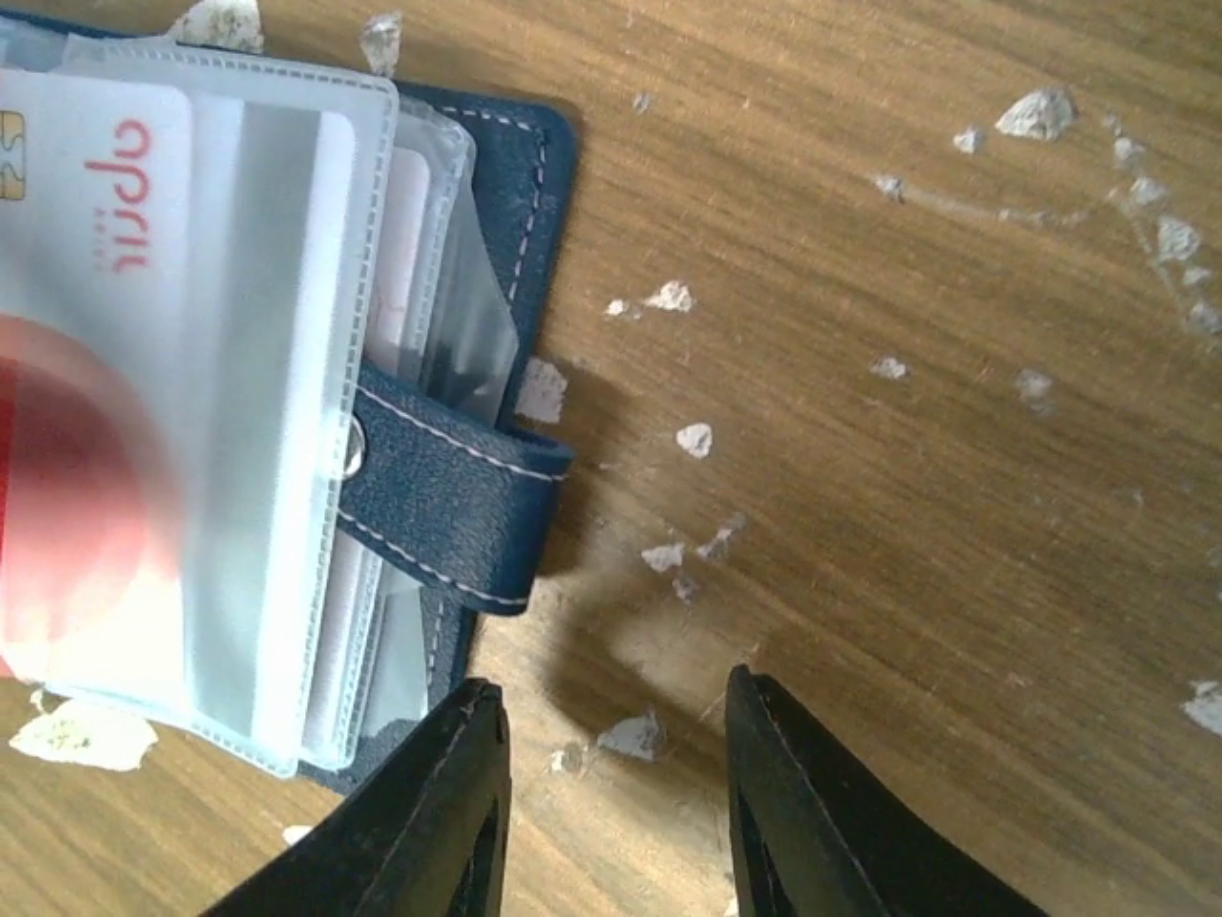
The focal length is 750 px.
What's the grasp width for the strap? (in cm)
2.5 centimeters
